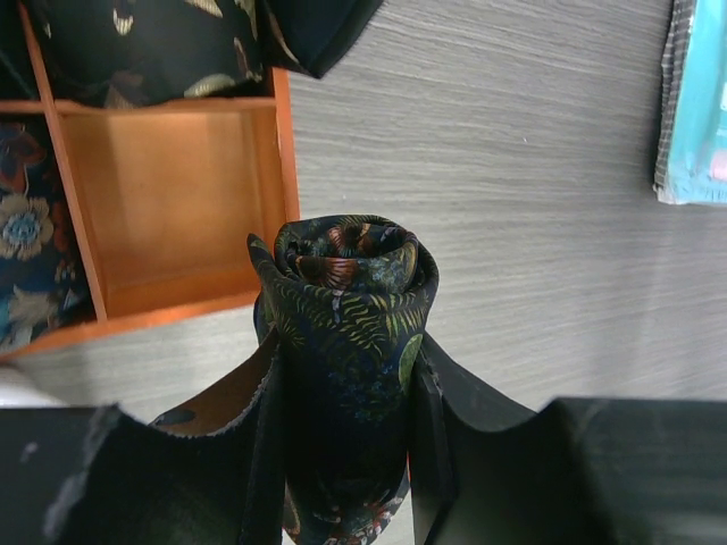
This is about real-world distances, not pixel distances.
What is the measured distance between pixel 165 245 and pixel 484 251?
0.728 feet

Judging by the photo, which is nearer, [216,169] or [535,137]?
[216,169]

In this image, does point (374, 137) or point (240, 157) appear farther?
point (374, 137)

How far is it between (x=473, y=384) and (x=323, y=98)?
0.206m

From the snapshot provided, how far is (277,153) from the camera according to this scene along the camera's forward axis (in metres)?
0.201

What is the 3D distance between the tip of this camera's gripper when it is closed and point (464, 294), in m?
0.204

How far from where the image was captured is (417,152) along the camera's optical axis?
28.8cm

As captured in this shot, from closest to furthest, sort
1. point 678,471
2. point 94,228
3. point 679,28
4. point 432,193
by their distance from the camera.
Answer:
point 678,471
point 94,228
point 432,193
point 679,28

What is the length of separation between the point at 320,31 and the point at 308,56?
0.011m

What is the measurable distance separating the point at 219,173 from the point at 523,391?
0.320m

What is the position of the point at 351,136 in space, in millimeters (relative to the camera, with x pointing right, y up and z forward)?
(-8, 82, 264)

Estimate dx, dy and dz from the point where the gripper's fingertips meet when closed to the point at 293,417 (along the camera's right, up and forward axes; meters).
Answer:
(-0.015, -0.018, -0.035)

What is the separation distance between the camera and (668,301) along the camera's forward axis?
480mm

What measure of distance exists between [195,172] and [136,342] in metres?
0.097

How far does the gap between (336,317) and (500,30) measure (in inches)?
10.89

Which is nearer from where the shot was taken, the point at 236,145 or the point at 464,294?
the point at 236,145

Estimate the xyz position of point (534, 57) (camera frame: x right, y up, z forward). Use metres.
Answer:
(0.120, 0.154, 0.312)

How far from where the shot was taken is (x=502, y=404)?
0.079 meters

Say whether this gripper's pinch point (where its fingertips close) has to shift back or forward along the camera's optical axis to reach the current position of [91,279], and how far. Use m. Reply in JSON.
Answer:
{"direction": "forward", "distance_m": 0.018}

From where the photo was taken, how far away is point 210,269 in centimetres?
23.4

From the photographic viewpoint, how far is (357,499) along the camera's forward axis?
0.116m

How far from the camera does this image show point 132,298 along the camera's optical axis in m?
0.204

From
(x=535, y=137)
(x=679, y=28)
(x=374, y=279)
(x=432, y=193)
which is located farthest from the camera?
(x=679, y=28)

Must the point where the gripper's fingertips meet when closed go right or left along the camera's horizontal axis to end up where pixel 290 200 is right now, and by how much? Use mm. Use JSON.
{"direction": "left", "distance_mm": 31}

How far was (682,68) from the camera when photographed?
35.8cm

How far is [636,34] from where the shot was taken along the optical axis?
354 mm

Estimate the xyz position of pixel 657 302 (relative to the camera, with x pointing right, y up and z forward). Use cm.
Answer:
(31.1, -2.9, 47.0)
